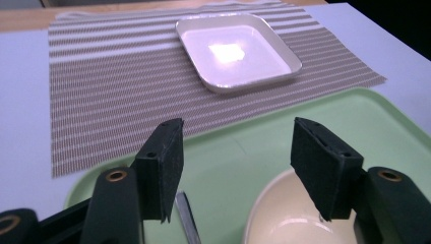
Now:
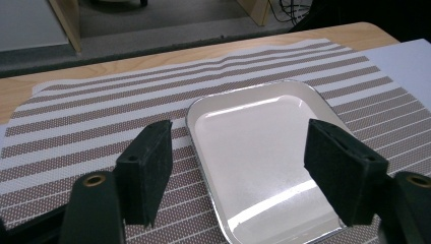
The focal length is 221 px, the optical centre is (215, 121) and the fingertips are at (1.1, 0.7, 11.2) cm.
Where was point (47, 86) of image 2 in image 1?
[68, 14]
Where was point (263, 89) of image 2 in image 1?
[229, 19]
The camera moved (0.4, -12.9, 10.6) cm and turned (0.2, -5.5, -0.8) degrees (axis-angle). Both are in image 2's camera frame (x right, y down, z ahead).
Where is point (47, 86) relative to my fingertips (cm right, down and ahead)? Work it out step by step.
Same point in image 1: (68, 14)
Lens distortion: small
Corrected for the turn = (68, 14) rotated by (-0.2, 5.5, 0.8) degrees = (98, 19)
Parallax in y = 19 - 86 = -67 px
Pixels from centre = 19 - 121 = -102 px
Depth = (focal length · move down - pixels from centre · move ahead) / parallax = (221 · (-12.9) - (-102) · 10.6) / (-67) = (-2850.9 - (-1081.2)) / (-67) = -1769.7 / (-67) = 26.4 cm
Right of the camera ≈ -20.3 cm
Down from the camera ≈ -4.2 cm
From the fingertips = (right, down, depth) - fingertips = (-20.3, -4.2, 26.4) - (1.1, 0.7, 11.2) = (-21.4, -4.9, 15.2) cm
Would closing now pinch that exact spot? no
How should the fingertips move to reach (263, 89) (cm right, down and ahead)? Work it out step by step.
Same point in image 1: (229, 19)
Lens distortion: small
Corrected for the turn = (229, 19) rotated by (-0.2, 5.5, 0.8) degrees = (252, 19)
Parallax in y = 19 - 89 = -70 px
Pixels from centre = 19 - 121 = -102 px
Depth = (focal length · move down - pixels from centre · move ahead) / parallax = (221 · (-12.9) - (-102) · 10.6) / (-70) = (-2850.9 - (-1081.2)) / (-70) = -1769.7 / (-70) = 25.3 cm
Right of the camera = (x - centre x) · depth / focal length = (263 - 215) · 25.3 / 221 = 5.5 cm
Down from the camera = (y - centre y) · depth / focal length = (89 - 121) · 25.3 / 221 = -3.7 cm
From the fingertips = (right, down, depth) - fingertips = (5.5, -3.7, 25.3) - (1.1, 0.7, 11.2) = (4.4, -4.4, 14.1) cm
Would closing now pinch that exact spot? no
